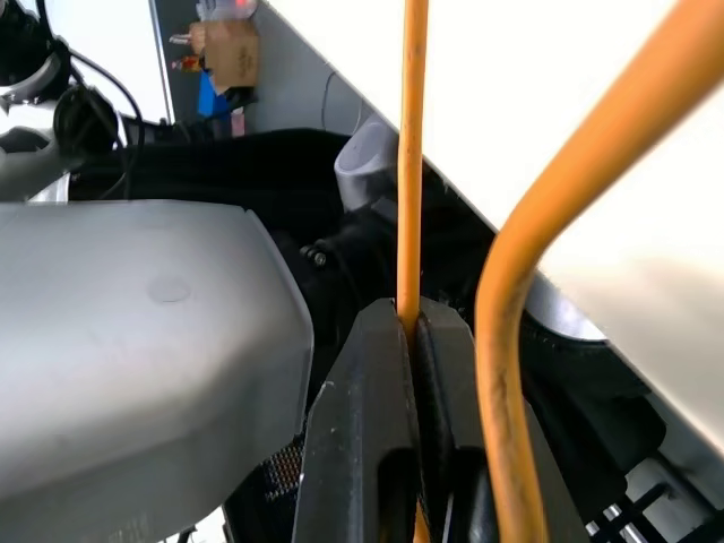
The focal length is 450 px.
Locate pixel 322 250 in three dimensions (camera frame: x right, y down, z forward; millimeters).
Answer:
(-22, -13, 282)

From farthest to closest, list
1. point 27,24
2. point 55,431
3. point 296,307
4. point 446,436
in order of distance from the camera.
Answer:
point 27,24, point 296,307, point 55,431, point 446,436

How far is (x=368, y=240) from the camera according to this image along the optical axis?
285 mm

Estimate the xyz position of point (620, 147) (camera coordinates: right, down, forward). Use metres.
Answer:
(0.025, -0.012, 0.041)

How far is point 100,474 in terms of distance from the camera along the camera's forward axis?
165 mm

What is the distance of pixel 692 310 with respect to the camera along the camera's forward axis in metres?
0.080

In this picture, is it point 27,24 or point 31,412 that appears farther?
point 27,24

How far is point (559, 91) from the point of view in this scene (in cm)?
9.1

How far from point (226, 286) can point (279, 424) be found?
0.260 ft

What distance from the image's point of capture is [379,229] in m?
0.290

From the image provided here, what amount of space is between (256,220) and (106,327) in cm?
11.0

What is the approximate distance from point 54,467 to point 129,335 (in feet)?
0.174

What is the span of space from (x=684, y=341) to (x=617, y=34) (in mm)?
57

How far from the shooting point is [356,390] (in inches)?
2.57

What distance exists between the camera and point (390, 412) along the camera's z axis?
0.061m

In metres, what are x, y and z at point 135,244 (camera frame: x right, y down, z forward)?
(-0.112, -0.013, 0.225)

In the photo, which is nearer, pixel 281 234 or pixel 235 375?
pixel 235 375

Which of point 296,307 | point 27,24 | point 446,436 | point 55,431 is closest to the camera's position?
point 446,436

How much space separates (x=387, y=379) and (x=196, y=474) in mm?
163

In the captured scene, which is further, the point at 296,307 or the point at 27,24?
the point at 27,24

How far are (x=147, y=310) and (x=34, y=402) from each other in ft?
0.171

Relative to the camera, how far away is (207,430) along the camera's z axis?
186 mm

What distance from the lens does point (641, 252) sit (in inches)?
3.36
